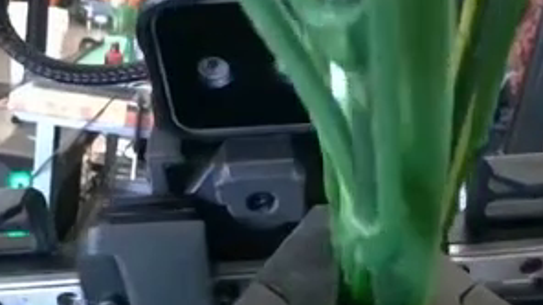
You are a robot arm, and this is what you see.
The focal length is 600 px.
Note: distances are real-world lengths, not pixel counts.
How far do you reckon point (57, 135) is from point (191, 182)? approx. 1760mm
please estimate depth for point (191, 182) approx. 158mm
Which is the more faraway one, point (364, 230) or point (144, 267)? point (144, 267)
